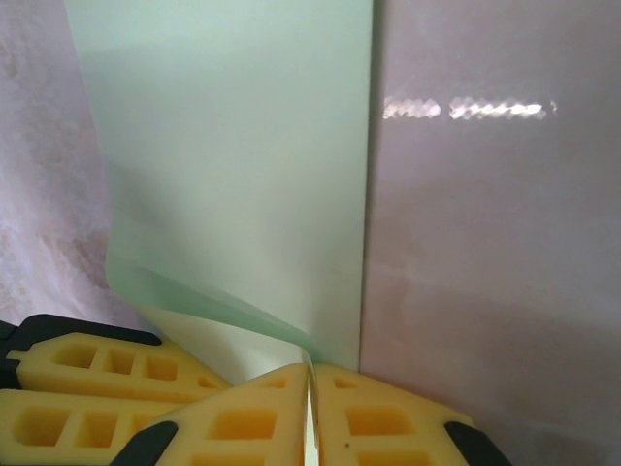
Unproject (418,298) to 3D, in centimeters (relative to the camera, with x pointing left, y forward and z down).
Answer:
(-1.9, 6.8, 1.1)

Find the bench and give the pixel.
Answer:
[485,243]

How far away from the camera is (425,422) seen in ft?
0.208

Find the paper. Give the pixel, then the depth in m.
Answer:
[243, 147], 0.081 m

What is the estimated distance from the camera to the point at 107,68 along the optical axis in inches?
3.96

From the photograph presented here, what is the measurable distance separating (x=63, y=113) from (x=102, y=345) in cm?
7.6

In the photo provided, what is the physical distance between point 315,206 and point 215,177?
28mm

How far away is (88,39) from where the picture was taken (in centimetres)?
10.1

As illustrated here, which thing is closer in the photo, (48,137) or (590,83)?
(590,83)

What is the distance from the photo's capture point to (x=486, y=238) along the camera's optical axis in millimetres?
57

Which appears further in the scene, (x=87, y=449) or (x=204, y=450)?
(x=87, y=449)

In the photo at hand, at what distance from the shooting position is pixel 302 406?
0.233 feet

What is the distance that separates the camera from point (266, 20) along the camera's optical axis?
67mm

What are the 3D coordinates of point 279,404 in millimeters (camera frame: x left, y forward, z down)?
(6, 70, 31)

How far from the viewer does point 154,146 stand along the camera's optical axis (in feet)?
0.325

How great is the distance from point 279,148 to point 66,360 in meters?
0.091

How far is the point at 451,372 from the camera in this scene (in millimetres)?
68

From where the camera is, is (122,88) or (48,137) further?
(48,137)

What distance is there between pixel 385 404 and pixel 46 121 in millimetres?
143
